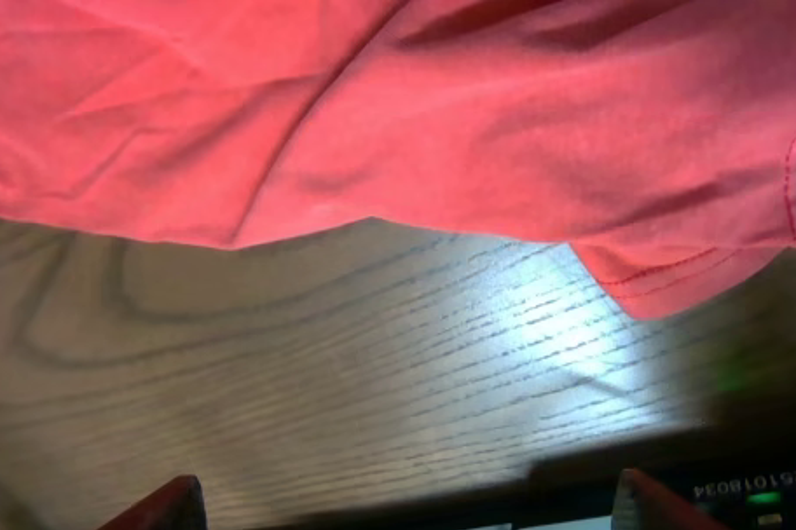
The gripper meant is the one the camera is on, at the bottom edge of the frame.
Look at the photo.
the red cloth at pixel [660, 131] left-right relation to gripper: right
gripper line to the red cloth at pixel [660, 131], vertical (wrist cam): 5.0 cm up
